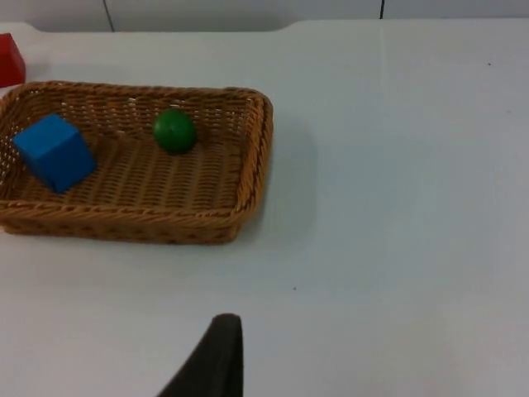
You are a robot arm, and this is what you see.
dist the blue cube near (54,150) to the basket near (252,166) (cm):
19
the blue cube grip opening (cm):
6
